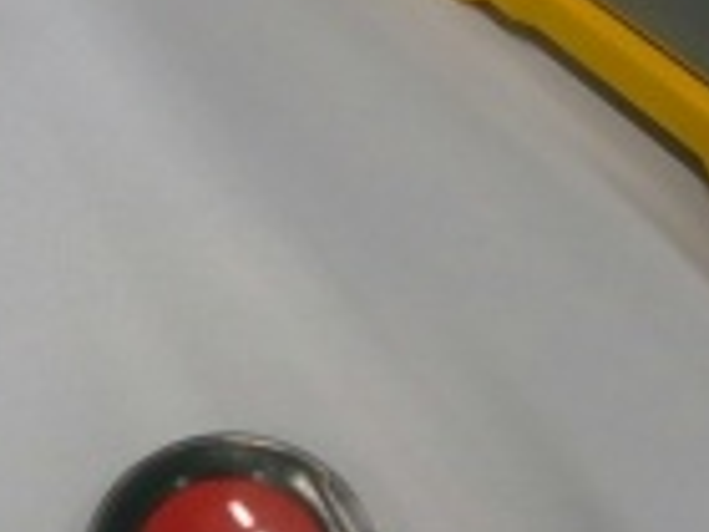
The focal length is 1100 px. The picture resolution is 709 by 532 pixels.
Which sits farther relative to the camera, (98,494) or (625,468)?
(625,468)

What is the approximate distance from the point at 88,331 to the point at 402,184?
0.345ft

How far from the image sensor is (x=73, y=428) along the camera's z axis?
0.254 m

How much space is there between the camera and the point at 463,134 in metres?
0.348

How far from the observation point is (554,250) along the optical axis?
317mm

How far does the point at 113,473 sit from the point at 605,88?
0.215m

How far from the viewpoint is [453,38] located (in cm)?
38.5

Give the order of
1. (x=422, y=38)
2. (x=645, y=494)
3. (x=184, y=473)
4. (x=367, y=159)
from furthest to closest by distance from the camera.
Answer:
(x=422, y=38) > (x=367, y=159) > (x=645, y=494) > (x=184, y=473)

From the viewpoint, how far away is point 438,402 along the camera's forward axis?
27.4 cm

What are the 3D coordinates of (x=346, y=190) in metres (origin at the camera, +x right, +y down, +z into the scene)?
(-0.003, -0.023, 0.322)

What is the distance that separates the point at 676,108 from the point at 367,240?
10.8cm

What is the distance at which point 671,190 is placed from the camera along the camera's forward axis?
13.46 inches

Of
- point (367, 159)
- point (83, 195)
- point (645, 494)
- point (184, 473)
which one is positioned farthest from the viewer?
point (367, 159)

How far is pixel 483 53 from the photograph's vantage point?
381 mm

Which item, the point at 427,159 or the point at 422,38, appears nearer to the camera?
the point at 427,159

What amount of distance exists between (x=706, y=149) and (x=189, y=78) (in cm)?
16.0

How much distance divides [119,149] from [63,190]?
24 millimetres

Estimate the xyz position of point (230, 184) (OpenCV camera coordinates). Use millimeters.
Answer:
(-36, -24, 318)

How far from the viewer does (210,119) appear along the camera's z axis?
0.337 meters

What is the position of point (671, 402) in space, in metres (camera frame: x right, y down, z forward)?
(0.078, 0.033, 0.285)

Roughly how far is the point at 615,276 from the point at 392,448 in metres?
0.090

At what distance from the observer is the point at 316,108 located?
1.138 ft

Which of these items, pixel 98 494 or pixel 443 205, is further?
pixel 443 205
